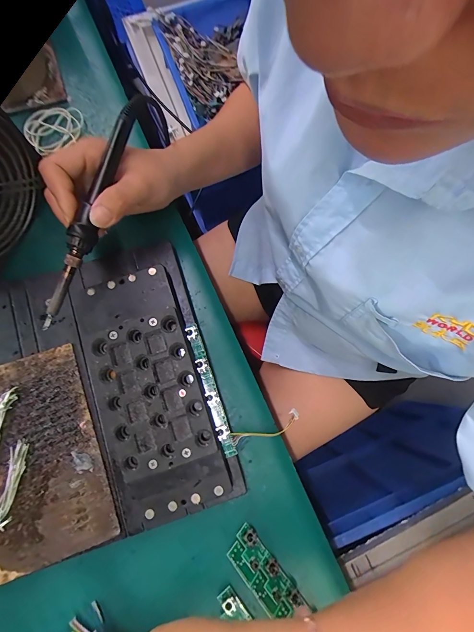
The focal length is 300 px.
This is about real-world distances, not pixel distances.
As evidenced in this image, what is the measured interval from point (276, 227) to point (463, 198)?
0.191m

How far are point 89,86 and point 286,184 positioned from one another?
261 millimetres

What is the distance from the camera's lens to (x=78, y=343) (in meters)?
0.273

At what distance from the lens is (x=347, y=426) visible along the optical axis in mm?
470

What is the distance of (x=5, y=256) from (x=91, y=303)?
4.01 inches

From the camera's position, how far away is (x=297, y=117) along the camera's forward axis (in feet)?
0.756

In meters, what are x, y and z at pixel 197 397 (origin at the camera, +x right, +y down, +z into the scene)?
(-0.033, 0.068, 0.250)

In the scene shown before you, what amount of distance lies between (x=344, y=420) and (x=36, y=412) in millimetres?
409

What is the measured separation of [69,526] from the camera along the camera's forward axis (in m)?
0.238

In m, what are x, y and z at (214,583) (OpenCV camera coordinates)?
(-0.020, 0.234, 0.262)

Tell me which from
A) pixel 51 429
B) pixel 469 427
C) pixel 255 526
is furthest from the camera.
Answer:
pixel 255 526

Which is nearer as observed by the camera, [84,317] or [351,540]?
[84,317]

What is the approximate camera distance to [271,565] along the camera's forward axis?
257 mm

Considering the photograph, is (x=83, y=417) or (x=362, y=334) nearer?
(x=83, y=417)

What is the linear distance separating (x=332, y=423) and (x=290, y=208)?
343 millimetres

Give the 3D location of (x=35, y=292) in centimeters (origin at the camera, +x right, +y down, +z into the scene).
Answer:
(-18.6, -2.2, 27.7)

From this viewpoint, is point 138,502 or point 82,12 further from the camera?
point 82,12

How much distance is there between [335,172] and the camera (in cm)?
23.1

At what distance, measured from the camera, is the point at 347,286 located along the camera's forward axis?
0.252m

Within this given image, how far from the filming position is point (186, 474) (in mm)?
245

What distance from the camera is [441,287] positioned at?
0.192 m

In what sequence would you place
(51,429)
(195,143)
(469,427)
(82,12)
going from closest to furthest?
(469,427), (51,429), (195,143), (82,12)

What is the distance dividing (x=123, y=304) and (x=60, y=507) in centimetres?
17.1
